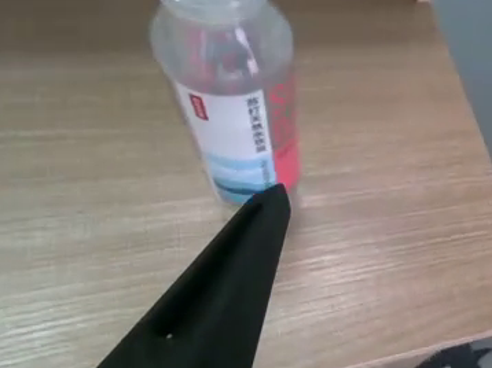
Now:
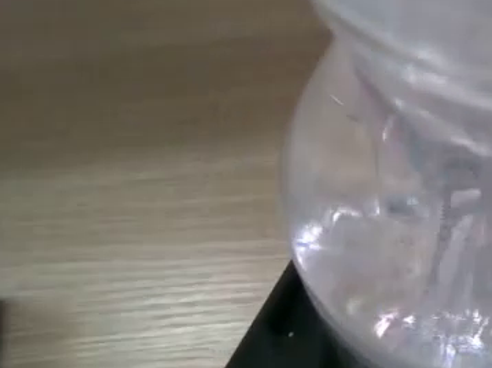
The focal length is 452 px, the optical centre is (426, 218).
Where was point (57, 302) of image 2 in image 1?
out of view
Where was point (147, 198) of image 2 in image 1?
out of view
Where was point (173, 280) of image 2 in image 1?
out of view
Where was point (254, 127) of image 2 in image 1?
[42, 36]
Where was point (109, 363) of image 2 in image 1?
out of view
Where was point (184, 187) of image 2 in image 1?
out of view
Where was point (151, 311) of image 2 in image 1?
out of view
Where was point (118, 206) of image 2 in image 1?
out of view
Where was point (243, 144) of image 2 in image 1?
[30, 49]
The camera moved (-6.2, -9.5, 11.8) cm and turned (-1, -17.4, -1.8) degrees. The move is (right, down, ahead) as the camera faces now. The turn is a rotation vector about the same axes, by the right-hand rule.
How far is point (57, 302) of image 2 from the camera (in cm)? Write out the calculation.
Same point in image 1: out of view, so can't triangulate
Depth ≈ 25.9 cm
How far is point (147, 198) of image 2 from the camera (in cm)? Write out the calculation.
Same point in image 1: out of view, so can't triangulate
Depth ≈ 28.6 cm
